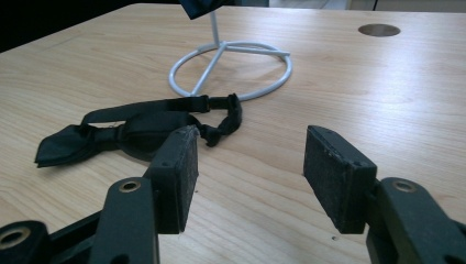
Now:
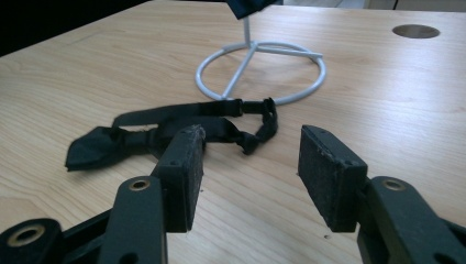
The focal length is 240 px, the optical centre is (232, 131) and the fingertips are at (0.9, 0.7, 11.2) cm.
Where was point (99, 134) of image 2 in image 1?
[70, 132]
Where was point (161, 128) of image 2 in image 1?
[127, 123]
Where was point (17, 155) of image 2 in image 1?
out of view
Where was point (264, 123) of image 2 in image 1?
[227, 117]
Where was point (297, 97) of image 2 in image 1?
[262, 92]
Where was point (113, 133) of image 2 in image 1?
[82, 130]
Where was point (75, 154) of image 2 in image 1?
[45, 151]
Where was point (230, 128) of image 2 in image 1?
[193, 122]
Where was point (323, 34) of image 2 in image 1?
[293, 34]
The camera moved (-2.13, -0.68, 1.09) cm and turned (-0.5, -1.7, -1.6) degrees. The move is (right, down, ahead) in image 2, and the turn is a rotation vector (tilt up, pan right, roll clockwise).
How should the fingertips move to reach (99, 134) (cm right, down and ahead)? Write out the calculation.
Same point in image 1: (70, 132)
Lens distortion: small
Corrected for the turn = (70, 132) rotated by (0.5, 1.7, 1.6) degrees = (80, 126)
Parallax in x = 80 - 99 = -19 px
Pixels from centre = 80 - 232 = -152 px
Depth = (focal length * move right - pixels from centre * move ahead) / parallax = (240 * (-2.13) - (-152) * 1.09) / (-19) = (-511.2 - (-165.68)) / (-19) = -345.52 / (-19) = 18.2 cm
Right of the camera = (x - centre x) * depth / focal length = (99 - 232) * 18.2 / 240 = -10.1 cm
Down from the camera = (y - centre y) * depth / focal length = (134 - 131) * 18.2 / 240 = 0.2 cm
Offset = (right, down, depth) - fingertips = (-10.1, 0.2, 18.2) - (0.9, 0.7, 11.2) = (-11.0, -0.5, 7.0) cm
Is that point where the fingertips would close? no
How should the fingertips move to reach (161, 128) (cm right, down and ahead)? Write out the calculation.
Same point in image 1: (127, 123)
Lens distortion: small
Corrected for the turn = (127, 123) rotated by (0.5, 1.7, 1.6) degrees = (136, 118)
Parallax in x = 136 - 161 = -25 px
Pixels from centre = 136 - 232 = -96 px
Depth = (focal length * move right - pixels from centre * move ahead) / parallax = (240 * (-2.13) - (-96) * 1.09) / (-25) = (-511.2 - (-104.64)) / (-25) = -406.56 / (-25) = 16.3 cm
Right of the camera = (x - centre x) * depth / focal length = (161 - 232) * 16.3 / 240 = -4.8 cm
Down from the camera = (y - centre y) * depth / focal length = (128 - 131) * 16.3 / 240 = -0.2 cm
Offset = (right, down, depth) - fingertips = (-4.8, -0.2, 16.3) - (0.9, 0.7, 11.2) = (-5.7, -0.9, 5.1) cm
Is that point where the fingertips would close? no
